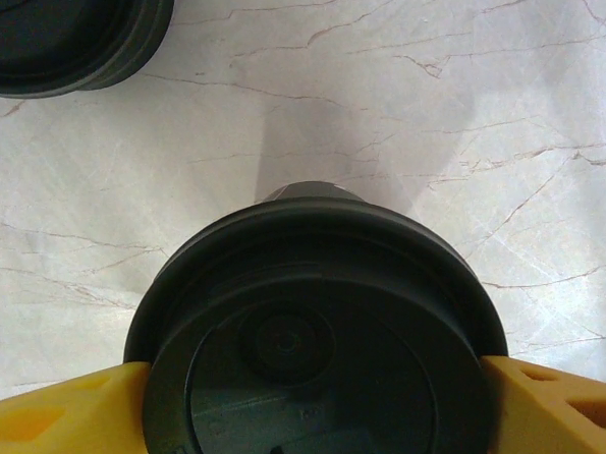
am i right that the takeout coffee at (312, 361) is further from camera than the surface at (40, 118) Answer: no
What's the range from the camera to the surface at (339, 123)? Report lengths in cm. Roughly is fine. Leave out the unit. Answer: 18
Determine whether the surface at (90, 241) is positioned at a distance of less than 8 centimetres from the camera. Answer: no
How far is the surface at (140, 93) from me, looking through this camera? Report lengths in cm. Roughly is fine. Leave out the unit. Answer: 18
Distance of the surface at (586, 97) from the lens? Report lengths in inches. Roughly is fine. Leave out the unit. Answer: 7
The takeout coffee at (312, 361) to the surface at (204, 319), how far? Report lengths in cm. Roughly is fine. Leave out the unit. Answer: 2
